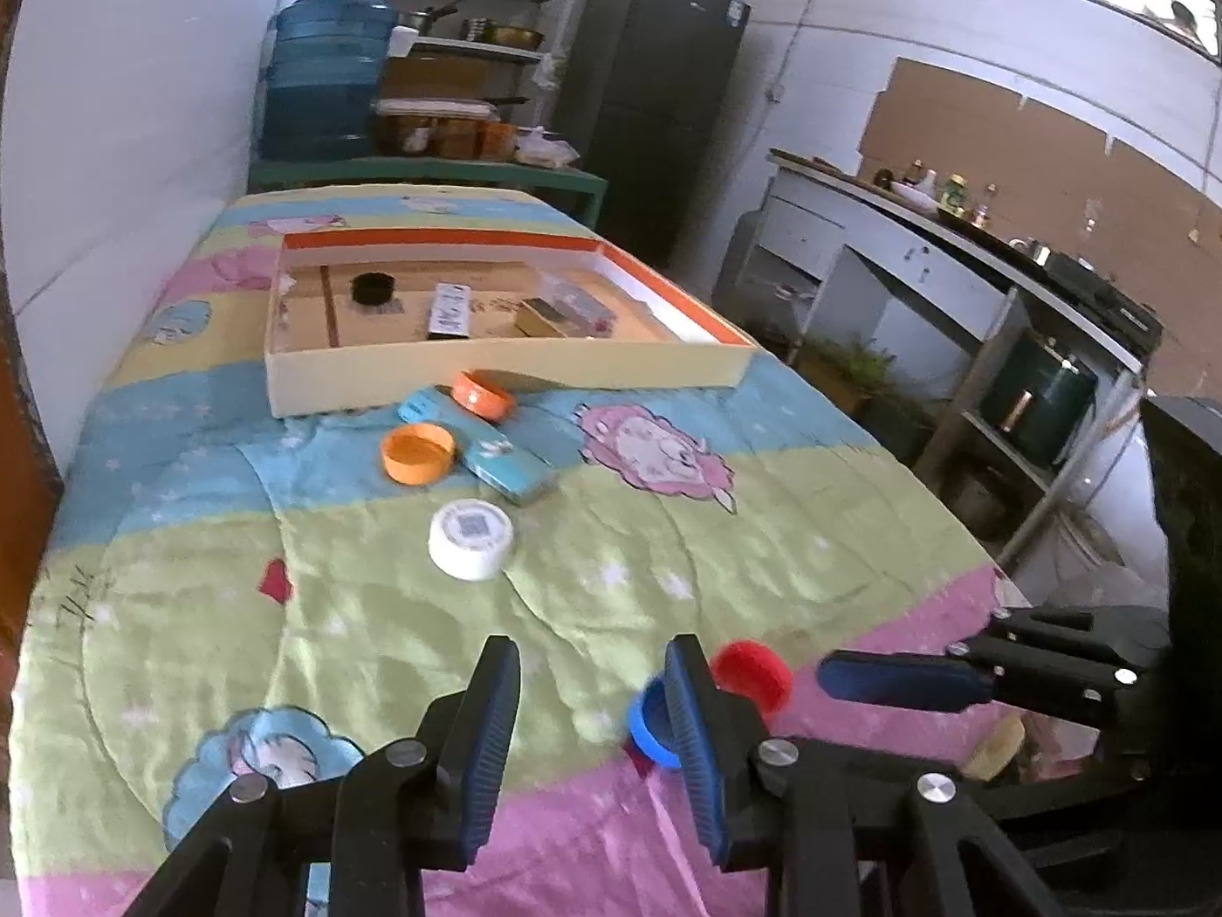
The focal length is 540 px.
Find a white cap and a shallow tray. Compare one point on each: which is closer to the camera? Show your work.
White cap: pixel (472, 540), depth ≈ 18.5 cm
Shallow tray: pixel (507, 365), depth ≈ 26.6 cm
Comparison: 18.5 < 26.6
Answer: white cap
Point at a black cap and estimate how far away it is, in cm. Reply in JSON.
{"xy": [374, 288], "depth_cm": 31.2}
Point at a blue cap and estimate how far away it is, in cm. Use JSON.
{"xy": [651, 723], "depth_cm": 15.0}
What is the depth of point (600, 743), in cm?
15.1
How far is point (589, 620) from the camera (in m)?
0.185
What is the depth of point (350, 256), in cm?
37.2
